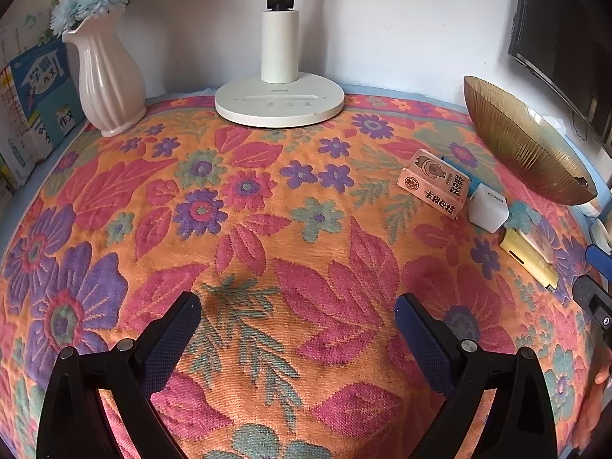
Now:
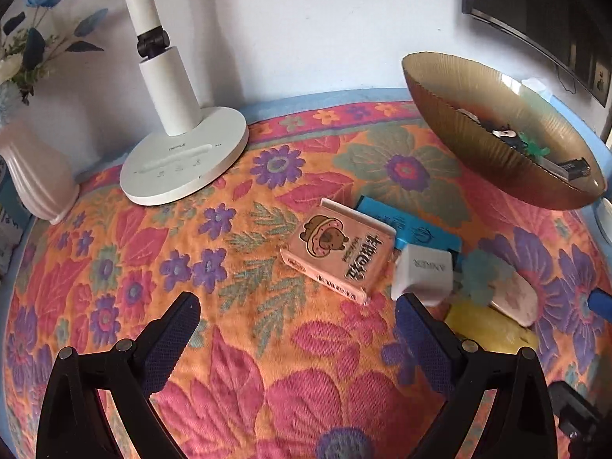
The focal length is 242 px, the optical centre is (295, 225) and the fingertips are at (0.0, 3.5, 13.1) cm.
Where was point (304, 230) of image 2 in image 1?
[416, 161]
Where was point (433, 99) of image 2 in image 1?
[491, 107]
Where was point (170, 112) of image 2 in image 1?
[277, 62]
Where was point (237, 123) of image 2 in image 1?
[335, 88]
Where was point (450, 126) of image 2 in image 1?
[498, 126]
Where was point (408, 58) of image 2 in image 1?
[467, 77]
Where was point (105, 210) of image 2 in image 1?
[193, 124]
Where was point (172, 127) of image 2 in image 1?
[272, 75]
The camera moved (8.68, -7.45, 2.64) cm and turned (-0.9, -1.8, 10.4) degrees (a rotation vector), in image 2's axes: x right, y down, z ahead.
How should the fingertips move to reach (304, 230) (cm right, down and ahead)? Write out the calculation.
Same point in image 1: (416, 161)
Lens distortion: too large to triangulate
Estimated depth ≈ 14.2 cm
Right of the camera = (x − centre x) × depth / focal length = (304 − 295) × 14.2 / 242 = 0.5 cm
Down from the camera = (y − centre y) × depth / focal length = (230 − 225) × 14.2 / 242 = 0.3 cm
Offset = (right, down, depth) − fingertips = (0.5, 0.3, 14.2) − (0.0, 3.5, 13.1) = (0.5, -3.2, 1.1) cm
Would the fingertips close on that exact spot? no
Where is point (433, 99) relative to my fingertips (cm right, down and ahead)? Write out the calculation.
Same point in image 1: (491, 107)
Lens distortion: too large to triangulate
Estimated depth ≈ 13.9 cm
Right of the camera ≈ 10.2 cm
Down from the camera ≈ -9.3 cm
Offset = (right, down, depth) − fingertips = (10.2, -9.3, 13.9) − (0.0, 3.5, 13.1) = (10.2, -12.8, 0.8) cm
Would the fingertips close on that exact spot? no
